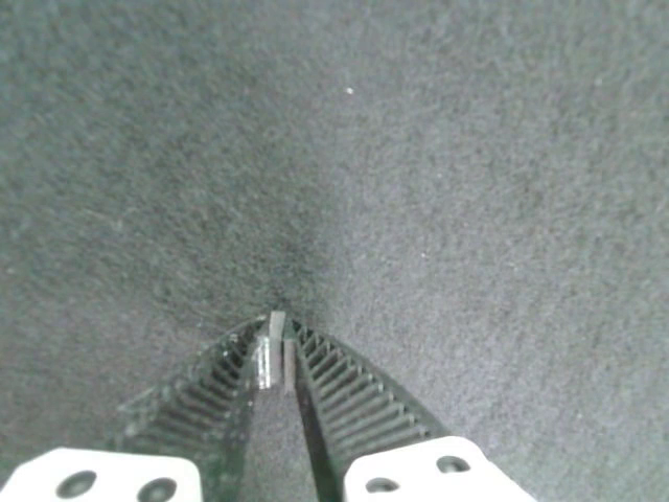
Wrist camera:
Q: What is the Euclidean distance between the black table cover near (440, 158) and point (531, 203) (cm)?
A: 3.1 cm.
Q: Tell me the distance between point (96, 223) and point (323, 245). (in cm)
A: 6.5 cm.
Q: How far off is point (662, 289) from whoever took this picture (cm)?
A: 15.2 cm.
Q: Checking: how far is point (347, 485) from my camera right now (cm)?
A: 7.2 cm.
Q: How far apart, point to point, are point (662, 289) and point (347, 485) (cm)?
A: 13.2 cm.
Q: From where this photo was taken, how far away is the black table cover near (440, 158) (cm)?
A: 13.7 cm.
